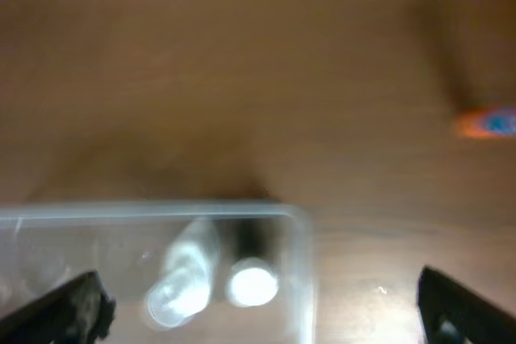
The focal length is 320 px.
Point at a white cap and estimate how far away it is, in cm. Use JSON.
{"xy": [252, 287], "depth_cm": 23.5}
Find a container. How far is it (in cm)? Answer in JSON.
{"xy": [15, 251], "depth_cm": 34.6}
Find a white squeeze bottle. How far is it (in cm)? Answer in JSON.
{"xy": [177, 299], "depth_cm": 21.5}
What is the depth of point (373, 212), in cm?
34.9
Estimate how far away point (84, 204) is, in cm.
34.4
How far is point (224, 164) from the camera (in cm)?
34.3
